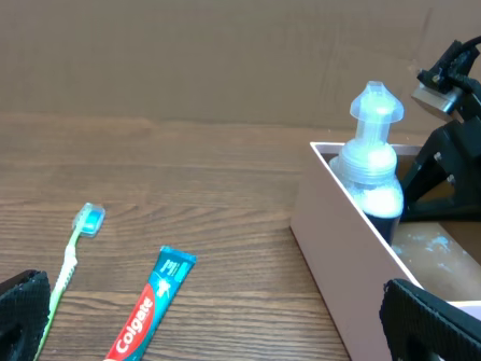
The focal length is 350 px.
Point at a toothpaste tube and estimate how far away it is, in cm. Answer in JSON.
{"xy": [175, 262], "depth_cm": 31.5}
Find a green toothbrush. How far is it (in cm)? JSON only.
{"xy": [89, 217], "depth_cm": 35.8}
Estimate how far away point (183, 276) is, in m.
0.302
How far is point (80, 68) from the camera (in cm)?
56.1
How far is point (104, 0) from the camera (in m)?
0.510
